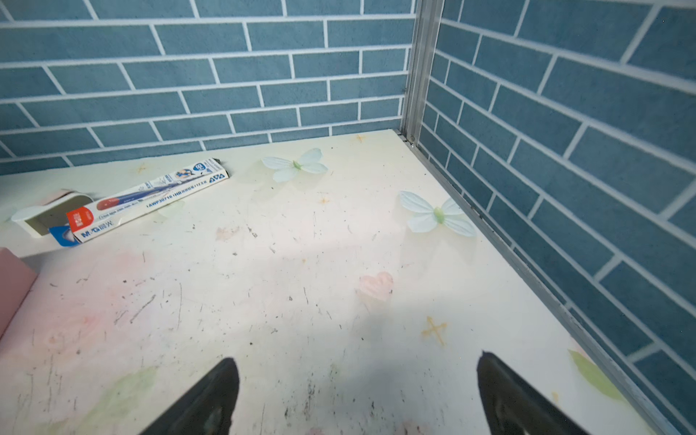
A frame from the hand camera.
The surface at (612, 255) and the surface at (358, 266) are ten inches apart.
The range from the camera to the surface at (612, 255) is nine inches.
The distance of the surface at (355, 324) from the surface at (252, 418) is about four inches.
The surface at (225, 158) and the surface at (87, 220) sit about eight inches from each other.
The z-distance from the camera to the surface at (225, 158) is seventeen inches.
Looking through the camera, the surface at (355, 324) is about nine inches away.
